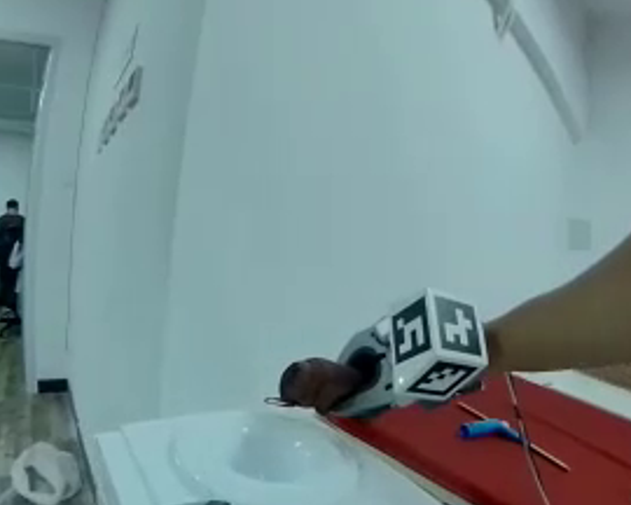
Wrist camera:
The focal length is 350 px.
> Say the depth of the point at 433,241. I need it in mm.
989 mm
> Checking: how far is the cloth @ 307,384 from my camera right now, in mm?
379 mm
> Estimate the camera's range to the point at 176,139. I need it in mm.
540 mm
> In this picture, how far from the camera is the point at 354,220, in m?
0.770 m
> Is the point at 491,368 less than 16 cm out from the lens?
No
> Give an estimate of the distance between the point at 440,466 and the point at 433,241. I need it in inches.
23.3 in
